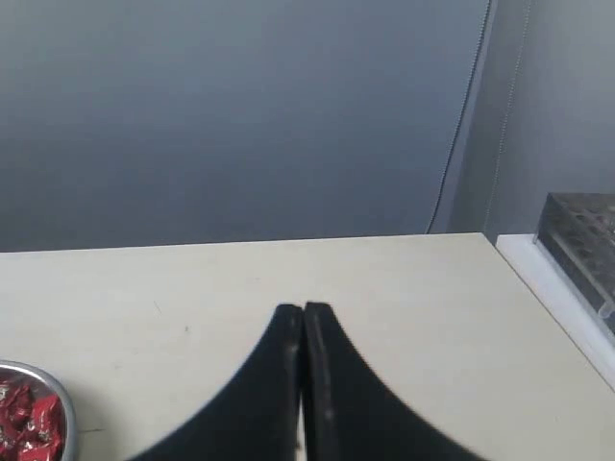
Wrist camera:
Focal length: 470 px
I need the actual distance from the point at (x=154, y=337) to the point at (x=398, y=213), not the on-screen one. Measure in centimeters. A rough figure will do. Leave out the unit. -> 63
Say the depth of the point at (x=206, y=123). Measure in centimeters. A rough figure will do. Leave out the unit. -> 86
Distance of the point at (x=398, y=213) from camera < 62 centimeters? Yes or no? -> No.
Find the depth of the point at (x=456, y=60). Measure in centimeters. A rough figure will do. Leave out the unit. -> 89
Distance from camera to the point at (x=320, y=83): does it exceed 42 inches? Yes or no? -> No.
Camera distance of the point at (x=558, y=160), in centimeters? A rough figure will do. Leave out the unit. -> 83
